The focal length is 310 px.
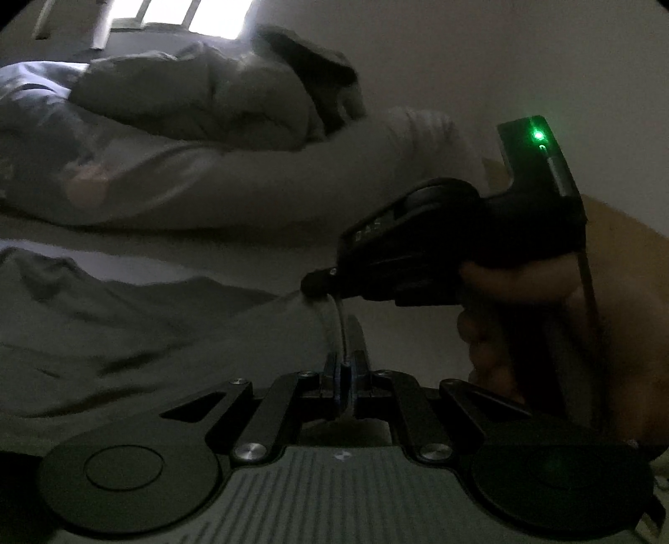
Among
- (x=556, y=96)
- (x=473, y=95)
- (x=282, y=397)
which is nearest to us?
(x=282, y=397)

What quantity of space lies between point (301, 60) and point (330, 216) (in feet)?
1.065

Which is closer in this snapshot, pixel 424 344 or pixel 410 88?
pixel 424 344

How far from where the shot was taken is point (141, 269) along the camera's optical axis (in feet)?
1.126

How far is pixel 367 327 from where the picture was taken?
0.405 m

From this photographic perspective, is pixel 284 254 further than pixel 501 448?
Yes

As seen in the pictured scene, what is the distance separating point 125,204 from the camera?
387 millimetres

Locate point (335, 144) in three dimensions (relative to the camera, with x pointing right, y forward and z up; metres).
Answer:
(-0.014, 0.567, 0.270)

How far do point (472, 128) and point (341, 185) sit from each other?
3.335ft

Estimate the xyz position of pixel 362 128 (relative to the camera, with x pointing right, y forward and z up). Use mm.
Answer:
(42, 610, 330)

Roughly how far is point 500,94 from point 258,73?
117.0 cm

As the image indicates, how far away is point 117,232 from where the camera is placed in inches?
15.67

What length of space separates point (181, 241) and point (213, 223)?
0.063m

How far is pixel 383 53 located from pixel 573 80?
75.8 cm

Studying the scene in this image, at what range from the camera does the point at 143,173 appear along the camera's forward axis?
1.282 feet

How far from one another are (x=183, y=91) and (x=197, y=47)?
0.130 m

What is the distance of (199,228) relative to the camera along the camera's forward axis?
1.577 ft

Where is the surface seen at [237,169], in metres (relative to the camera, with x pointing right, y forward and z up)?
(-0.169, 0.461, 0.184)

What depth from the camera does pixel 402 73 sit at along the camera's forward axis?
100.6cm

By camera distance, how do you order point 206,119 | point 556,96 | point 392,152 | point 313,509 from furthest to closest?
point 556,96 → point 392,152 → point 206,119 → point 313,509

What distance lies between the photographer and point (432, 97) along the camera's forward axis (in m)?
1.091

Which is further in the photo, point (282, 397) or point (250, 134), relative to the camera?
point (250, 134)

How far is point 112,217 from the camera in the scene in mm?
384
